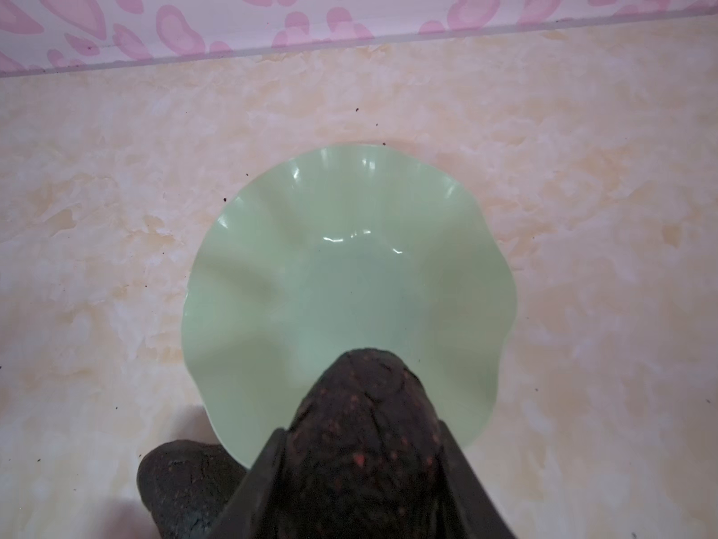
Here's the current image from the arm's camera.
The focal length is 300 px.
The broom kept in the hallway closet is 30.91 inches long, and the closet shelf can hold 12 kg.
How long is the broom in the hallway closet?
The broom is 30.91 inches long.
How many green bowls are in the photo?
Just one.
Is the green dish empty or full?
The green dish is empty.
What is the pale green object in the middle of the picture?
It is a bowl with a wavy rim.
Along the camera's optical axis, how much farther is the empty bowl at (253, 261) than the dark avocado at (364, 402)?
0.171 m
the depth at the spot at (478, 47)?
0.349 m
